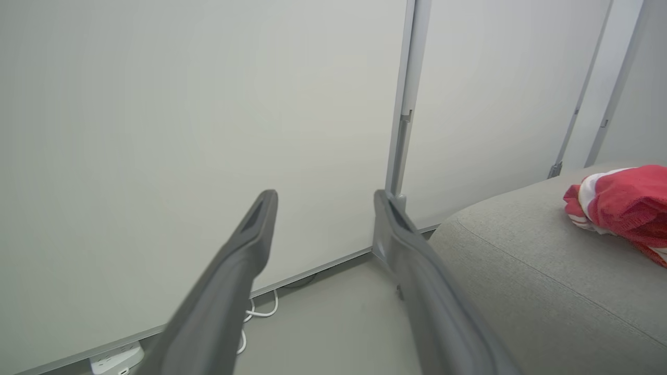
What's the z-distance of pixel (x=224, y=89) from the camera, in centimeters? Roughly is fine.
~45 cm.
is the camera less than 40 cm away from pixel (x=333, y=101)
No.
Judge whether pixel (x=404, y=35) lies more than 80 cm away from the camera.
No.
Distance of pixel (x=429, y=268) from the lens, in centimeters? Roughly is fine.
~7 cm.
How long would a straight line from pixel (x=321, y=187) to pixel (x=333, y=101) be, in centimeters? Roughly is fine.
~21 cm.
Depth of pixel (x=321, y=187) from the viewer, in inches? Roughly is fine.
~25 in.
